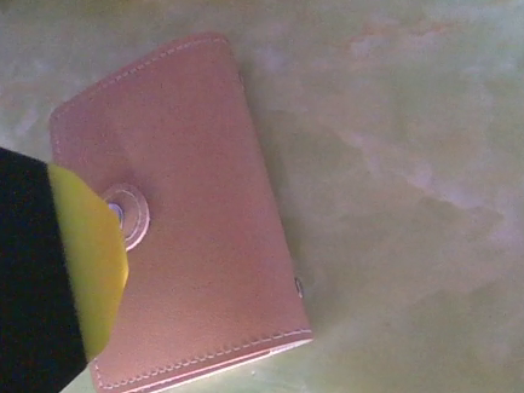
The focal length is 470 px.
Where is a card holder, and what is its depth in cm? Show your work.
Position in the image: (185, 236)
Edges: (122, 68), (207, 374)
Apparent size = sqrt((207 - 122)^2 + (374 - 68)^2) = 318 px
Physical size: about 10.6 cm
Depth = focal length * physical size / apparent size = 470 * 10.6 / 318 = 15.7 cm
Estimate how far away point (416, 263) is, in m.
0.145
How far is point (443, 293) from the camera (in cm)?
14.2
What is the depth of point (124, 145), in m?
0.154
